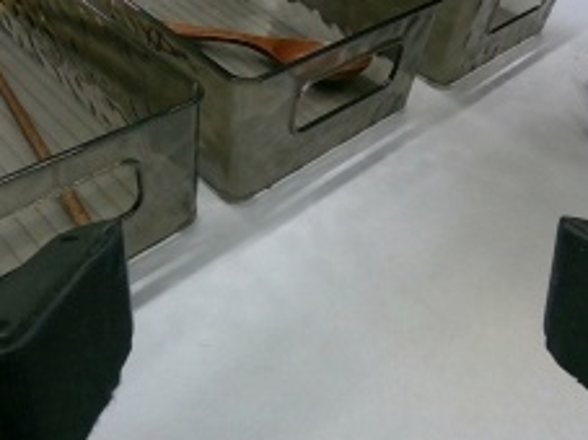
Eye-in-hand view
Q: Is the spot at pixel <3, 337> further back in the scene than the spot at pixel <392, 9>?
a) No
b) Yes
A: a) No
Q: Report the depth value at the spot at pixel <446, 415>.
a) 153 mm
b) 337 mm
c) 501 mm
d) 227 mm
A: d) 227 mm
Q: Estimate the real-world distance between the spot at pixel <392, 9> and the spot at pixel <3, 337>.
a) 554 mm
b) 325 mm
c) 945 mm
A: b) 325 mm
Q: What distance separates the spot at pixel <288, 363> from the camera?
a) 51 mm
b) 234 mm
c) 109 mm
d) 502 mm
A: b) 234 mm
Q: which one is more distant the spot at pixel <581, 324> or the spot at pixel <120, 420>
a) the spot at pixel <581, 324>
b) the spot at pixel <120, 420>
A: b) the spot at pixel <120, 420>
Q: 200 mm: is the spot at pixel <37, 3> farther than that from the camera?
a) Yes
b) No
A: a) Yes
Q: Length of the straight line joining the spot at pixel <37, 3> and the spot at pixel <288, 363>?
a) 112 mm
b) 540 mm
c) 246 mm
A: c) 246 mm
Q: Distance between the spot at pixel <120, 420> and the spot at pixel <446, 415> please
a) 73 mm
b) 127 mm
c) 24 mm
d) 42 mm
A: b) 127 mm
